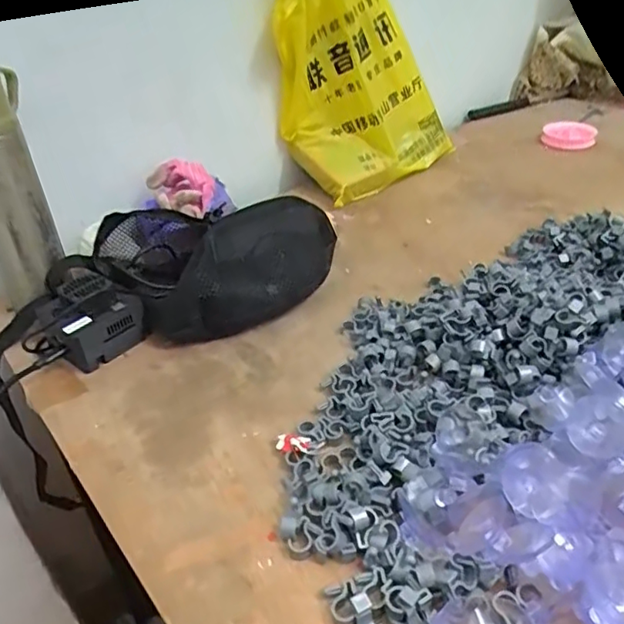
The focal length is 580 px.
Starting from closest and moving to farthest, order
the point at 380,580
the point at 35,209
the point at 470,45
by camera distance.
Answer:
the point at 380,580, the point at 35,209, the point at 470,45

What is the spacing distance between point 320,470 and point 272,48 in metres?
0.556

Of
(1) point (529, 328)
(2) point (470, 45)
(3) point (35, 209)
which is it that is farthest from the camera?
(2) point (470, 45)

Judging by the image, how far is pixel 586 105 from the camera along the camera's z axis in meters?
1.102

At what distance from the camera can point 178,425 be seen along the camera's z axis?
1.565 ft

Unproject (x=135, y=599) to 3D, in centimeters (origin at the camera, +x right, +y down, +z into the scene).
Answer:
(-31.7, 51.9, 104.5)

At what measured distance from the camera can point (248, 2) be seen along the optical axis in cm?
61.9

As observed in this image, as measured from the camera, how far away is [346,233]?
2.410 ft

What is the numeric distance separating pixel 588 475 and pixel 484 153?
688 mm

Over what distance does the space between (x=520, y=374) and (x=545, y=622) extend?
19.0cm

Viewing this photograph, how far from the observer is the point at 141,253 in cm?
61.7

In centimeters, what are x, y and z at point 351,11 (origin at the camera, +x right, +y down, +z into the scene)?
(5.2, -39.5, 76.4)

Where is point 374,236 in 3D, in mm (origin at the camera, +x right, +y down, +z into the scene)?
(78, -94, 722)

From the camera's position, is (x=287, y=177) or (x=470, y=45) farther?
(x=470, y=45)

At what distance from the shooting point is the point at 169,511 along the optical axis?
0.407 meters

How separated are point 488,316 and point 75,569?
813 mm

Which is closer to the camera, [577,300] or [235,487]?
[235,487]

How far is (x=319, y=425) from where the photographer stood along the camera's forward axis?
45.7cm

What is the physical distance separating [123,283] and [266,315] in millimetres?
146

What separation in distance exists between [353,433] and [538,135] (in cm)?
75.9

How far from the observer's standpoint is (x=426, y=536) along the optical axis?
369mm

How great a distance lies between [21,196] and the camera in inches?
21.97

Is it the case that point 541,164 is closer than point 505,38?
Yes
